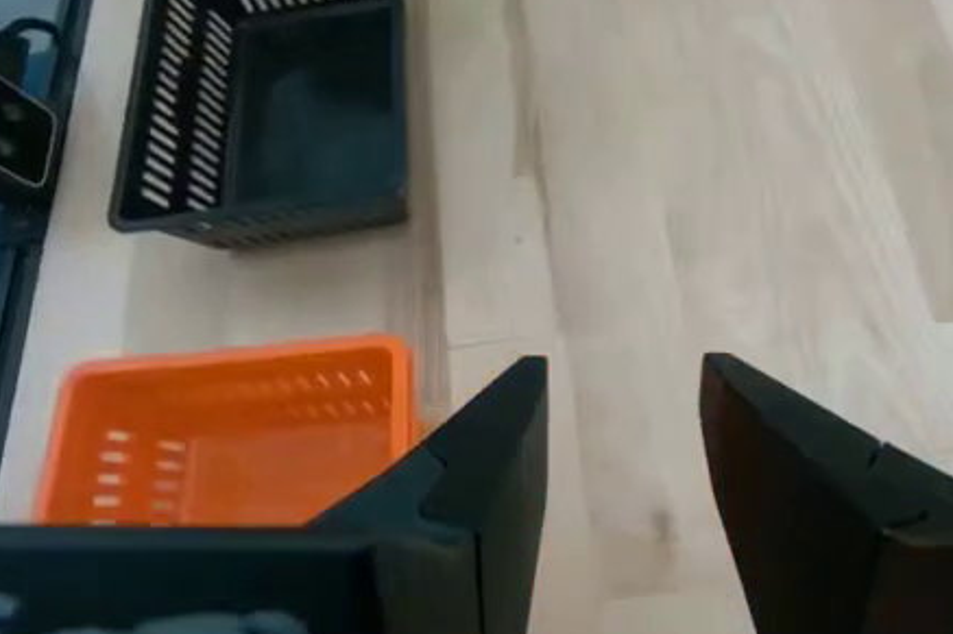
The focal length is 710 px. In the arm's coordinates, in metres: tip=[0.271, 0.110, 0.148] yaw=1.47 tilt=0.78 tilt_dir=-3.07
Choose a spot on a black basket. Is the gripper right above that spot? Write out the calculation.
Black basket: at (262, 144)
Where the gripper would land: (655, 487)
Gap right in the picture ≈ -0.172 m
Gap up in the picture ≈ 0.153 m
Picture right, in the arm's axes = (cos(yaw), sin(yaw)) = (cos(1.47), sin(1.47)) = (0.101, 0.995)
Picture up, in the arm's axes = (-sin(yaw), cos(yaw)) = (-0.995, 0.101)
Move = gap right × picture right + gap up × picture up = -0.172 × (0.101, 0.995) + 0.153 × (-0.995, 0.101) = (-0.170, -0.156) m
Target = tip + move = (0.271, 0.110) + (-0.170, -0.156) = (0.101, -0.046) m
Length of the move = √((-0.170)² + (-0.156)²) = 0.231 m
Lined up (within 0.02 m)? 0.231 ≥ 0.02, so no
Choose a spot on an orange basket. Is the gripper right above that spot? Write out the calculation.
Orange basket: at (230, 439)
Where the gripper would land: (655, 487)
Gap right in the picture ≈ -0.159 m
Gap up in the picture ≈ 0.018 m
Picture right, in the arm's axes = (cos(yaw), sin(yaw)) = (cos(1.47), sin(1.47)) = (0.101, 0.995)
Picture up, in the arm's axes = (-sin(yaw), cos(yaw)) = (-0.995, 0.101)
Move = gap right × picture right + gap up × picture up = -0.159 × (0.101, 0.995) + 0.018 × (-0.995, 0.101) = (-0.034, -0.156) m
Target = tip + move = (0.271, 0.110) + (-0.034, -0.156) = (0.237, -0.046) m
Length of the move = √((-0.034)² + (-0.156)²) = 0.160 m
Lined up (within 0.02 m)? 0.160 ≥ 0.02, so no
